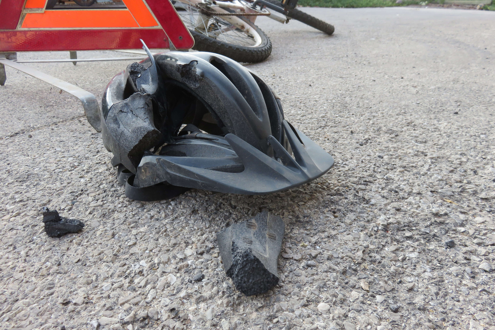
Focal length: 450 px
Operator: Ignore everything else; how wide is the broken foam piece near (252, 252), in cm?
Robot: Close to 5.9 cm.
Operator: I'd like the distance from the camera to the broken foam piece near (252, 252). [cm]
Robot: About 44.0 cm from the camera.
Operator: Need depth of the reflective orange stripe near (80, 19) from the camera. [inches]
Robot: I'd say 33.1 in.
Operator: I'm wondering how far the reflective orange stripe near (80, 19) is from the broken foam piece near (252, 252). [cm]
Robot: Estimated: 62.4 cm.
